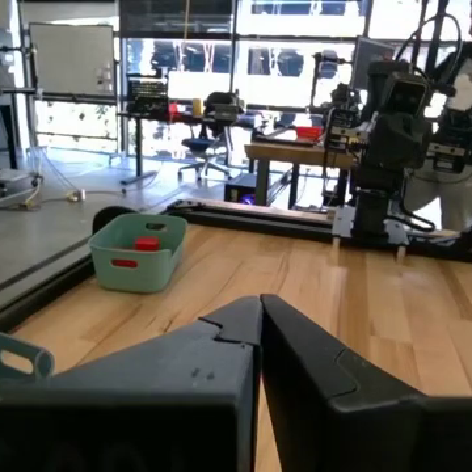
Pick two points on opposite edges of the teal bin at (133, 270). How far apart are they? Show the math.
Real size ≈ 11.4 cm
Edge pixels: (92, 253), (181, 253)
Apparent size = 181 − 92 = 89 px
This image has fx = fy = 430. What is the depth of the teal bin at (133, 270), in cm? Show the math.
Depth = focal length × real size / apparent size = 430 × 11.4 / 89 = 55.1 cm
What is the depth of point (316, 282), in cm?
58.9
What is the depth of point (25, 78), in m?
4.184
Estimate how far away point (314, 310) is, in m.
0.514
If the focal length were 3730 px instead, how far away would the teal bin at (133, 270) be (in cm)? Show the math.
Depth = focal length × real size / apparent size = 3730 × 11.4 / 89 = 477.8 cm
